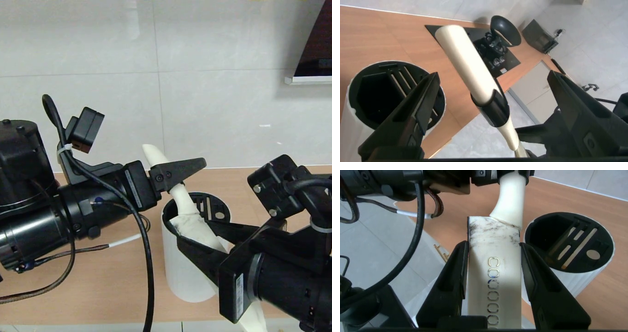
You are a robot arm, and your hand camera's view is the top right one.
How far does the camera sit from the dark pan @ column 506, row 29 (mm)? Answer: 1139 mm
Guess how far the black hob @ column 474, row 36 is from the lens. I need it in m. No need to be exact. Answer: 0.97 m
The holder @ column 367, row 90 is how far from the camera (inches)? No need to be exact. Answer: 8 in
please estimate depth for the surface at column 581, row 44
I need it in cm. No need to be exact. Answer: 182 cm
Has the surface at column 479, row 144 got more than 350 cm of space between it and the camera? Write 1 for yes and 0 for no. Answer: 0
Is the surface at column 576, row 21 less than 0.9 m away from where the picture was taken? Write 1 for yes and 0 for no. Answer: 0
